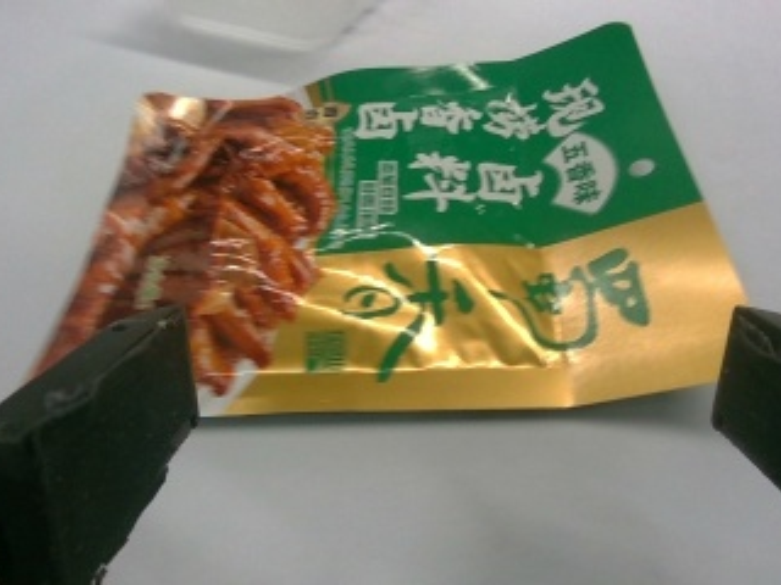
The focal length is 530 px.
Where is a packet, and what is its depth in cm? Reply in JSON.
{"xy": [423, 237], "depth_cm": 19.1}
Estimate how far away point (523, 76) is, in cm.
23.5
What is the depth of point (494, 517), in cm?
15.1
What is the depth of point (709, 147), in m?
0.227
